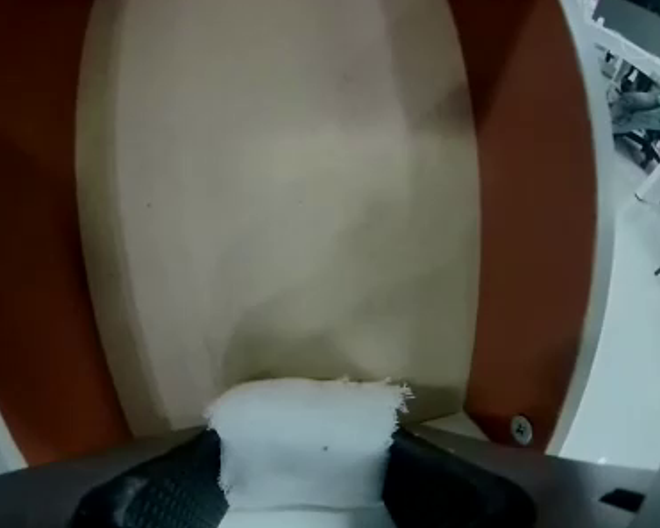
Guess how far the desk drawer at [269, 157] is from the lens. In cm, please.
9.6
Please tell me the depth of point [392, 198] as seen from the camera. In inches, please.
4.1
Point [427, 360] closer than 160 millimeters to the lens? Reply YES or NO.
YES
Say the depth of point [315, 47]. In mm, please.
94
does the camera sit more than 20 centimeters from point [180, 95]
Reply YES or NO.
NO
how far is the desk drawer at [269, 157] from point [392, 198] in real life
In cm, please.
5.0
